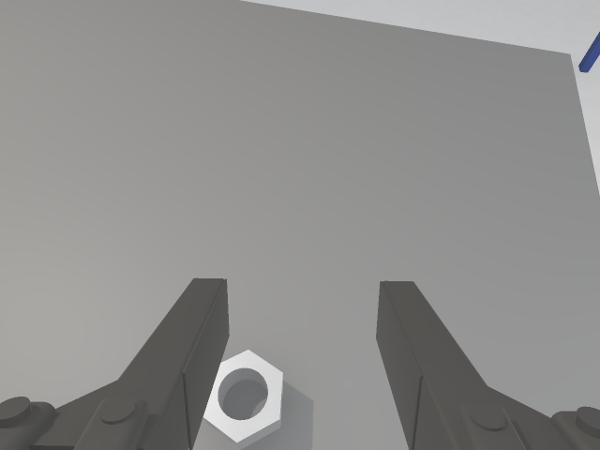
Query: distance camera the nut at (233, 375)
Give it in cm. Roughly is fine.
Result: roughly 18 cm
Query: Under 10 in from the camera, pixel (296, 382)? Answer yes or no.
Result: yes
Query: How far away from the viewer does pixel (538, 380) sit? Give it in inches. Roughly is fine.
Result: roughly 8 in
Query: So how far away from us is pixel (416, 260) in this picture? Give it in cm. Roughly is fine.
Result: roughly 23 cm
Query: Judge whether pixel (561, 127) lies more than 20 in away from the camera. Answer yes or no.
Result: no
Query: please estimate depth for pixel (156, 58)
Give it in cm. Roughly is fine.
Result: roughly 35 cm
